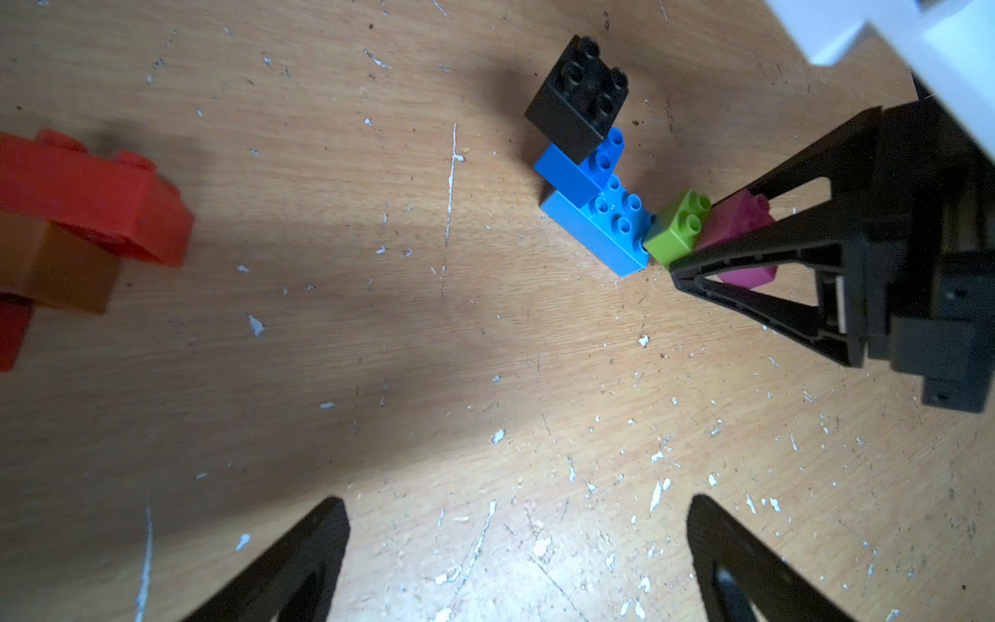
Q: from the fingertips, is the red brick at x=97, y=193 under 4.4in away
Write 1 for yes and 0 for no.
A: 0
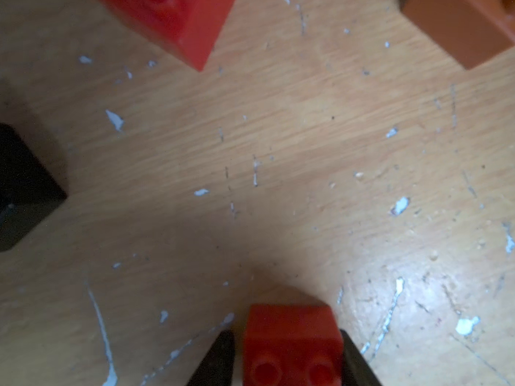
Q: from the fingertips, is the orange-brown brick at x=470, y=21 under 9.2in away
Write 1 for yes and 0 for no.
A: 1
